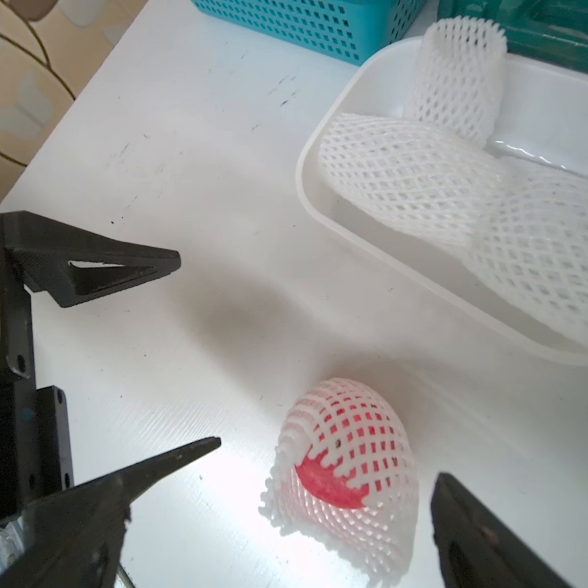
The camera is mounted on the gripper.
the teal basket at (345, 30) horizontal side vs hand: Right
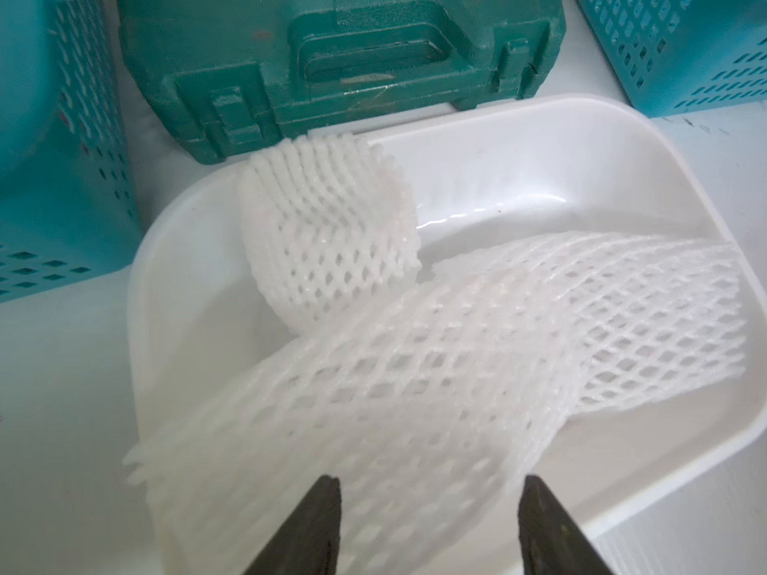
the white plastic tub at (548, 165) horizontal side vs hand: Right
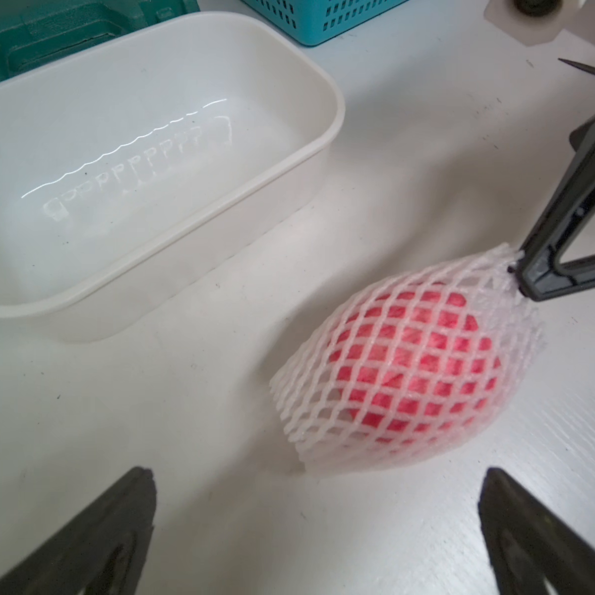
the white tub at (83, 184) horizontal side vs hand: Left
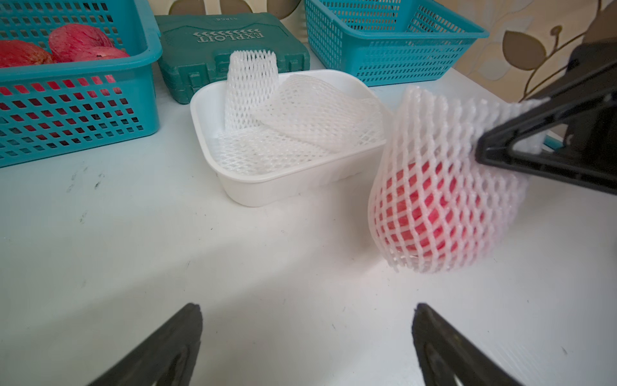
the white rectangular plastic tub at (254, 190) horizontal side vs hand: Left
